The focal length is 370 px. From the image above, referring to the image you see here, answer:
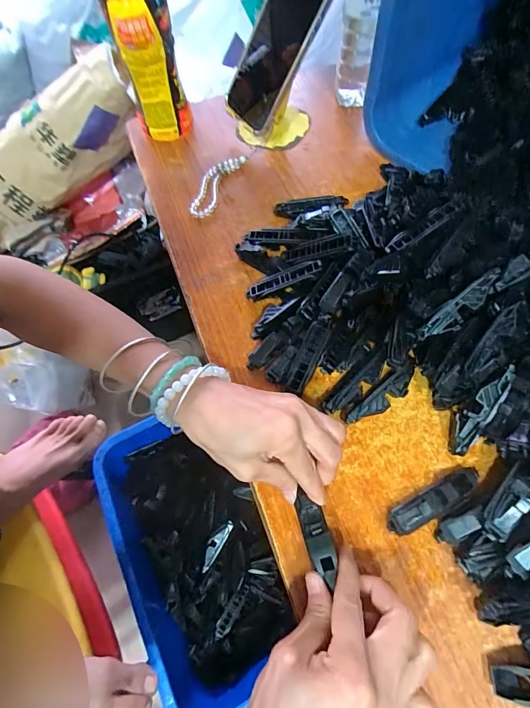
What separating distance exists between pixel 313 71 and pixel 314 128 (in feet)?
0.47

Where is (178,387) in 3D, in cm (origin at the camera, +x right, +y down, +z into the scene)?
(-6.1, 2.3, 26.4)

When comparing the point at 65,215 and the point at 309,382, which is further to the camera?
the point at 65,215

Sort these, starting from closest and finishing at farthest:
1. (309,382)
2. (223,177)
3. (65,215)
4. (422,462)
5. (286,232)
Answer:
(422,462) < (309,382) < (286,232) < (223,177) < (65,215)

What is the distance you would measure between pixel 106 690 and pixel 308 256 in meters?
0.49

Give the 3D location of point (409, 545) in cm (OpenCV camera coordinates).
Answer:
(10.7, 14.1, 28.2)

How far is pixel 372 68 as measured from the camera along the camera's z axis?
1.352 ft

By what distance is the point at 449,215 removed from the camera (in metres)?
0.33

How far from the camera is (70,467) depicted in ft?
1.72

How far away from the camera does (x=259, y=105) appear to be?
540 mm

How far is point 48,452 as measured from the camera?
1.684 feet

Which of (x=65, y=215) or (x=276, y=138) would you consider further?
(x=65, y=215)

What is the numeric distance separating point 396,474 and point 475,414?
78 mm

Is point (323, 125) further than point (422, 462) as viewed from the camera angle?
Yes

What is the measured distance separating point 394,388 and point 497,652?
184 mm

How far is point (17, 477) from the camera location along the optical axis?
1.565 ft

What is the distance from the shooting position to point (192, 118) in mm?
494

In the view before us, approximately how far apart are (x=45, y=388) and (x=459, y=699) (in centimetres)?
92.7

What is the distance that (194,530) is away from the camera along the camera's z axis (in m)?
0.62

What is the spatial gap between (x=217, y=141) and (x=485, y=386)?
1.407ft

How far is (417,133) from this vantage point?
459mm

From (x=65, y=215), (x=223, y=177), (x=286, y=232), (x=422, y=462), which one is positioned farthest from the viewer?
(x=65, y=215)

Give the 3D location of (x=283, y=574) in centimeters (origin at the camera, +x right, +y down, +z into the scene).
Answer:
(1.4, 15.9, 27.7)
